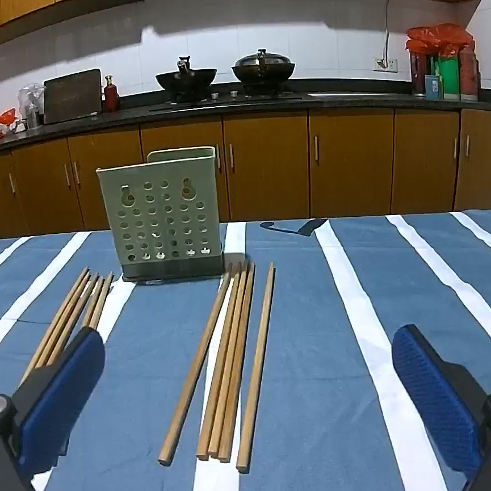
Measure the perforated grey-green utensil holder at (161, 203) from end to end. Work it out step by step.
Actual size ≈ 15.9 cm
Edge pixels: (155, 151), (166, 278)
Size in pixels = √((166 - 155)² + (278 - 151)²) = 127 px
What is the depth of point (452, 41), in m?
1.600
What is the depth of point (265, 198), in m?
1.649
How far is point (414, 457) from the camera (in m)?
0.178
